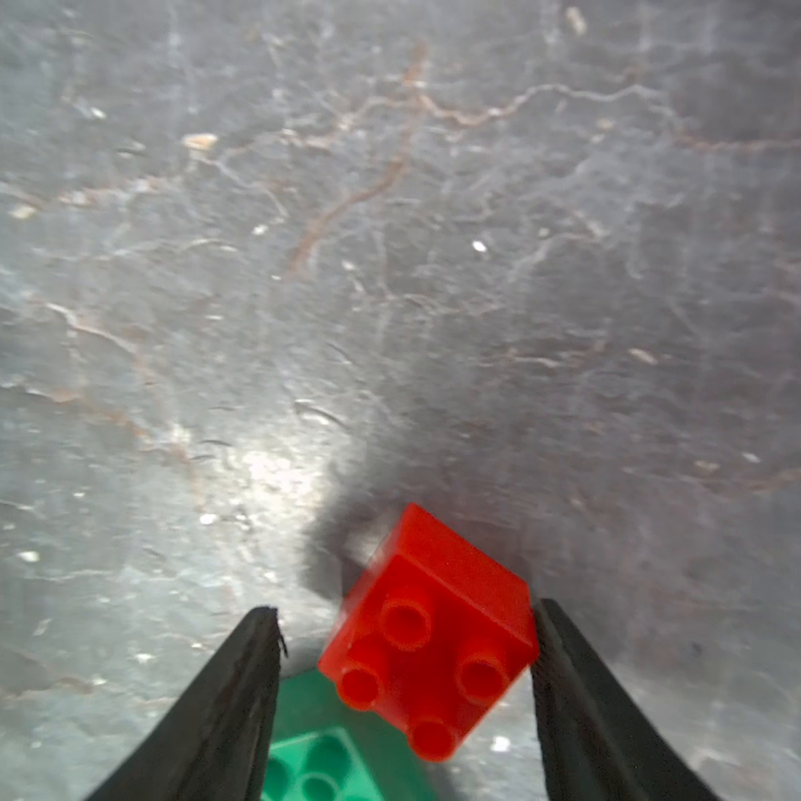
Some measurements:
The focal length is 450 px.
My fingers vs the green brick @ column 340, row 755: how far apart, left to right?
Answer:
0.014 meters to the left.
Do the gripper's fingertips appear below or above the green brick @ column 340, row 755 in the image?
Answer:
Above.
